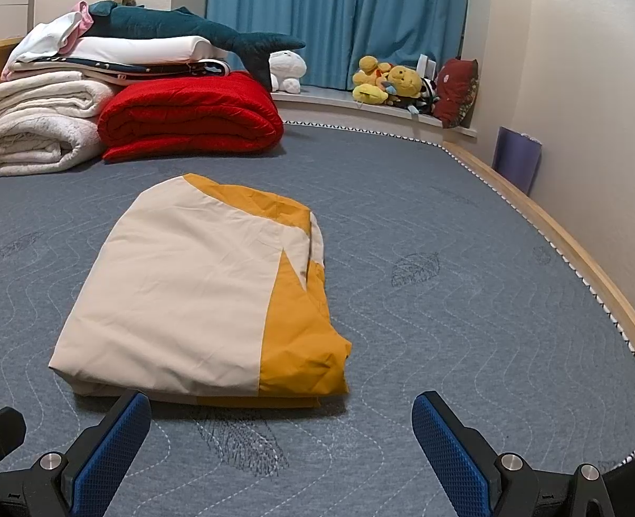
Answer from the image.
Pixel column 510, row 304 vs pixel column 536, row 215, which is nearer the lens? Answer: Going with pixel column 510, row 304.
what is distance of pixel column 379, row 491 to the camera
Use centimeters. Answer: I'd say 21.1 cm.
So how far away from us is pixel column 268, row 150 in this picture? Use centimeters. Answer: Close to 101.8 cm.
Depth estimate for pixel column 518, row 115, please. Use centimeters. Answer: Roughly 120.5 cm from the viewpoint.
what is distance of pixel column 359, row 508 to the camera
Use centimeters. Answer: Approximately 19.7 cm.
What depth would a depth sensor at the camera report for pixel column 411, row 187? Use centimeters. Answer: The depth is 85.8 cm.
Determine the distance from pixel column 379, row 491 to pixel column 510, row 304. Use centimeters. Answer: Looks like 40.0 cm.
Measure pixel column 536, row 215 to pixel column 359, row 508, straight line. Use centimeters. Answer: Looks like 95.4 cm.
